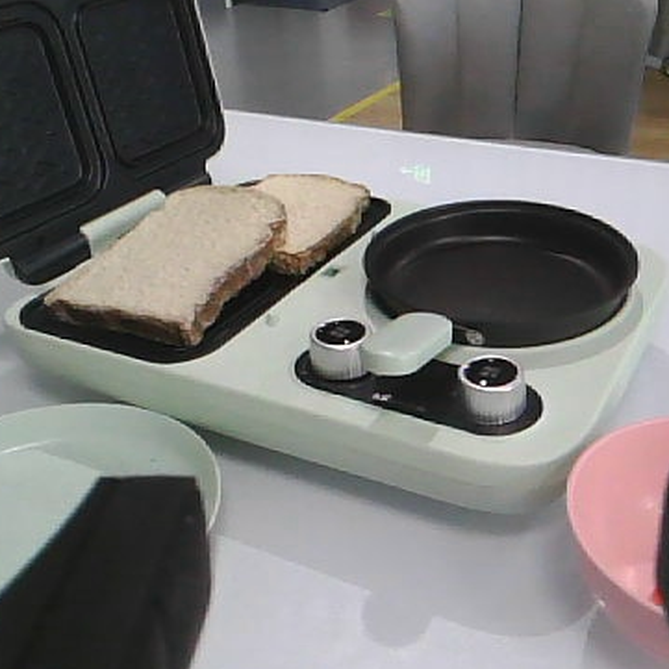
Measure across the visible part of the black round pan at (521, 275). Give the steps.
Real size ~ 15.6 cm
Edge pixels: (367, 273), (636, 273)
Size in the image = 636 - 367 = 269 px
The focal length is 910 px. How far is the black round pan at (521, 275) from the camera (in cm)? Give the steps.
Distance = focal length * real size / size in the image = 910 * 15.6 / 269 = 52.8 cm
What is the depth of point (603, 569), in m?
0.35
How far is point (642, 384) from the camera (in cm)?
56.1
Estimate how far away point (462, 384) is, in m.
0.43
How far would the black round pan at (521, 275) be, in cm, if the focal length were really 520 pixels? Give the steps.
Distance = focal length * real size / size in the image = 520 * 15.6 / 269 = 30.2 cm
